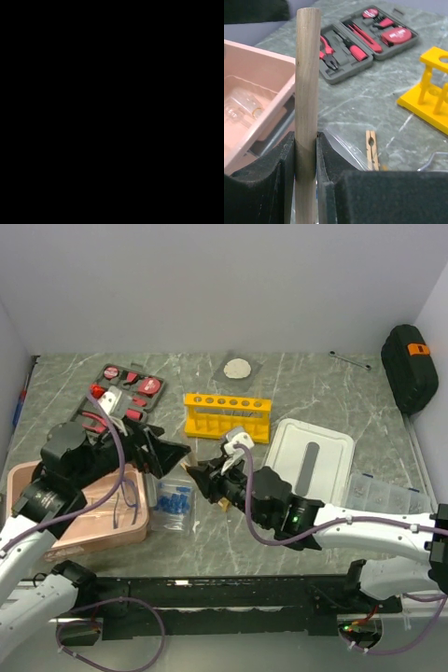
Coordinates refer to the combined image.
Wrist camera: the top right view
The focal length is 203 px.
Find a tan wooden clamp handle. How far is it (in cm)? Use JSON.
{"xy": [307, 79], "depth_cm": 11.7}
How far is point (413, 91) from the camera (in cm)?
39.3
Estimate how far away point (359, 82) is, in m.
0.462
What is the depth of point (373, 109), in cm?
41.1
